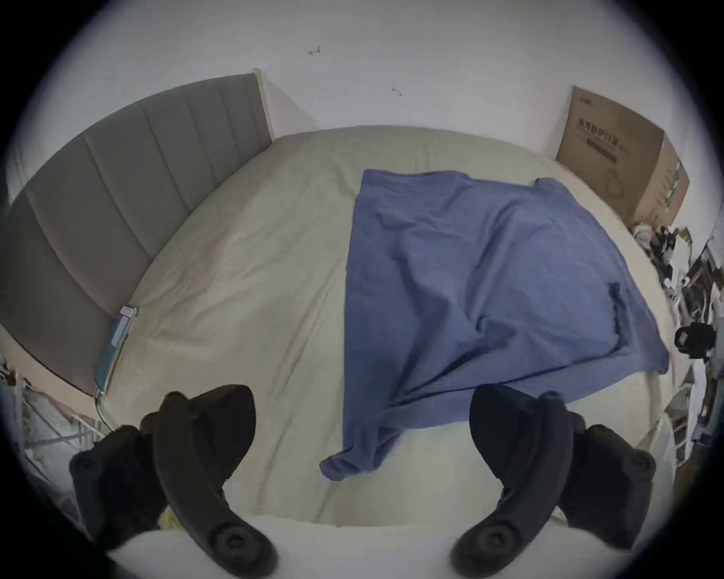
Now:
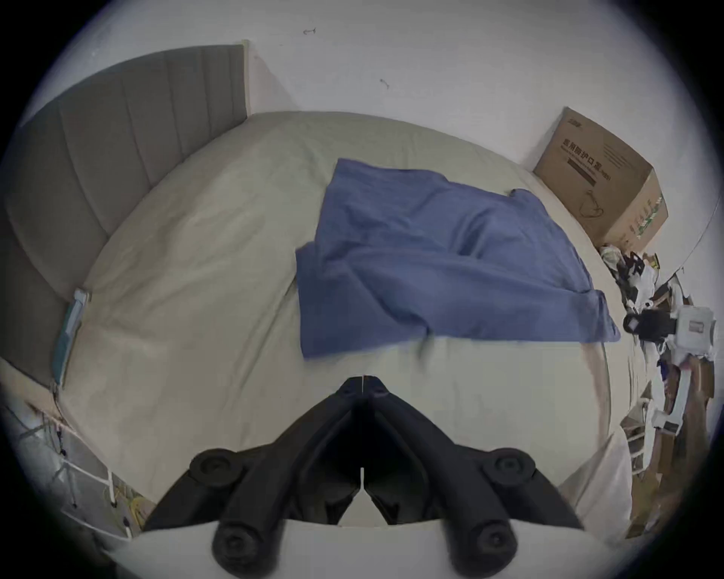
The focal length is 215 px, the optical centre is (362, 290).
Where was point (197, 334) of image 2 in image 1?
[244, 335]
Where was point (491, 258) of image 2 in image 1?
[522, 248]
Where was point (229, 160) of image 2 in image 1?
[261, 182]
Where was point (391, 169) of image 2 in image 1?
[416, 174]
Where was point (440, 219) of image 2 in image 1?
[467, 215]
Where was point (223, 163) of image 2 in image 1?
[256, 185]
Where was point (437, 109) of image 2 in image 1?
[451, 110]
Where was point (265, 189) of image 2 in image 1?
[299, 205]
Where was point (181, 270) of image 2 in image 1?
[227, 281]
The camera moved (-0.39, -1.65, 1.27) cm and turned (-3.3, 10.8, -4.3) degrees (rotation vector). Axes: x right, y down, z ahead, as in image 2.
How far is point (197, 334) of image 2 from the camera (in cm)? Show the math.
In image 1: (244, 335)
Lens distortion: too large to triangulate
Estimated depth ≈ 16.7 cm
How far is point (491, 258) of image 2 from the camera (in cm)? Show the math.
In image 1: (522, 248)
Lens distortion: too large to triangulate
Estimated depth ≈ 29.0 cm
